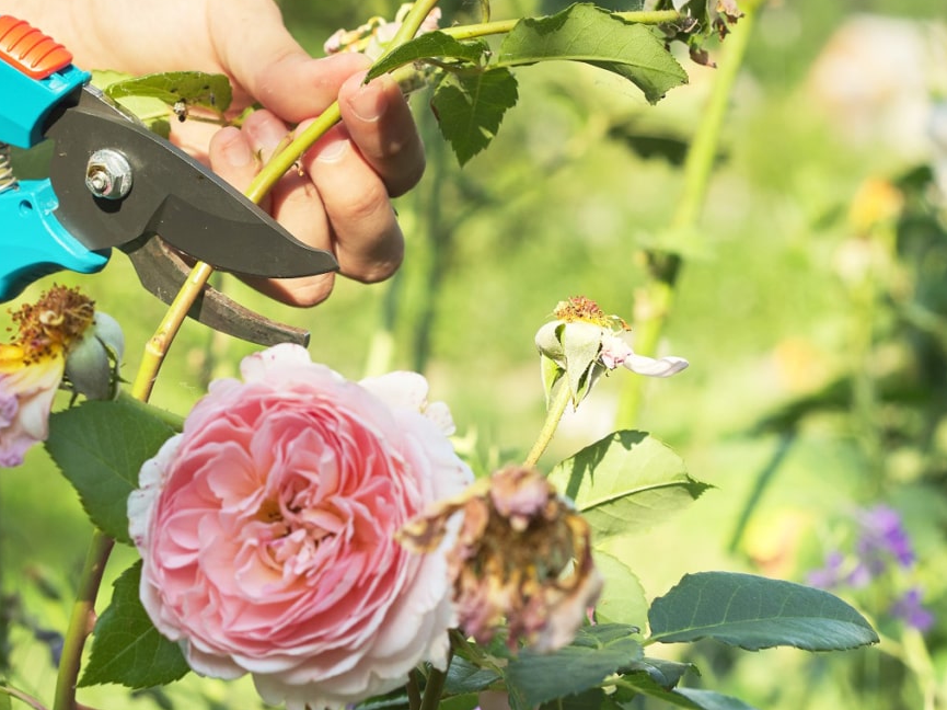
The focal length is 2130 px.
From the camera's viewpoint, the closer of the pruning shears and the pink rose flower near (301, 530) is the pink rose flower.
Of the point at (72, 446) and the point at (70, 103), the camera is farther from the point at (70, 103).
Relative to the camera, the point at (124, 476) sits at a depth of 487 millimeters.
The estimated depth of the point at (89, 217) from the camera is 610 millimeters.
